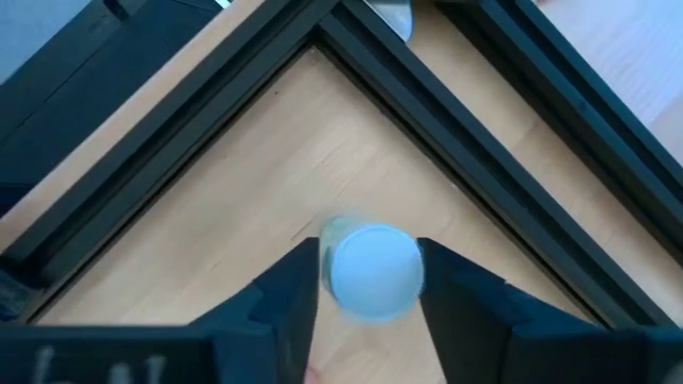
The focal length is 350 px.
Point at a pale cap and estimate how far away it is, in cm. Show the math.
Position in the image: (372, 271)
Edge pixels: (377, 224), (377, 321)
Size in pixels = 321 − 224 = 97 px
True size ≈ 2.5 cm
Distance from the camera = focal length × true size / size in pixels = 350 × 2.5 / 97 = 9.0 cm
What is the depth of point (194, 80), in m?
0.123
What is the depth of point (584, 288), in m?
0.147
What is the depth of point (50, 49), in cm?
46.0
